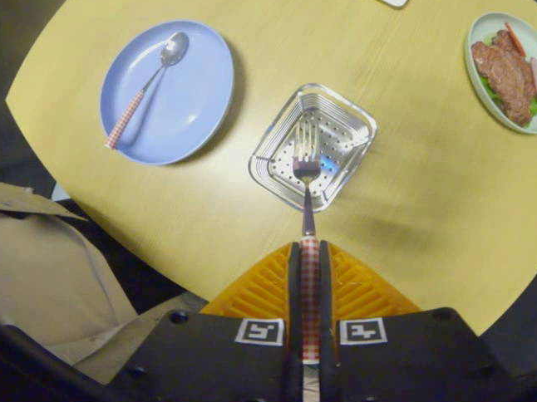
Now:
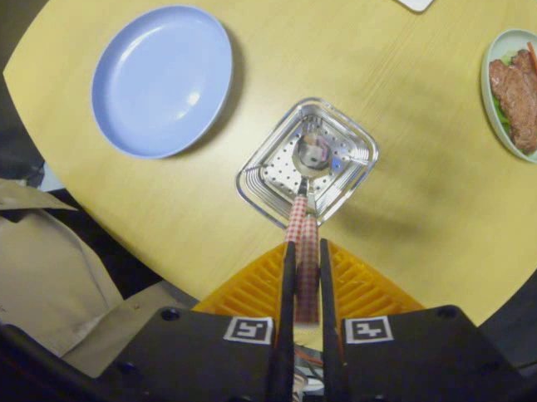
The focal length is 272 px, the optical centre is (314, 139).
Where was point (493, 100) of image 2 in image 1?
[480, 79]
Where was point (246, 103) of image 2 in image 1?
[248, 106]
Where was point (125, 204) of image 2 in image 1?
[138, 214]
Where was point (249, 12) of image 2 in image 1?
[243, 22]
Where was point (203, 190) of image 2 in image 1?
[214, 192]
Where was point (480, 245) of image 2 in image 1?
[492, 223]
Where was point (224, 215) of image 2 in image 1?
[237, 214]
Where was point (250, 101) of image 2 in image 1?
[252, 104]
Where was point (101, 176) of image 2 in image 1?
[114, 188]
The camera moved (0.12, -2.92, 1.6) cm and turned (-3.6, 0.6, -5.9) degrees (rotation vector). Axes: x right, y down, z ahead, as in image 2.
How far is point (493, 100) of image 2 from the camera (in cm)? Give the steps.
Match in image 1: (480, 79)
Lens distortion: too large to triangulate
Depth by eye ≈ 28.6 cm
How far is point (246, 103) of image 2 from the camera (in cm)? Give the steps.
Match in image 1: (248, 106)
Lens distortion: too large to triangulate
Depth by eye ≈ 30.6 cm
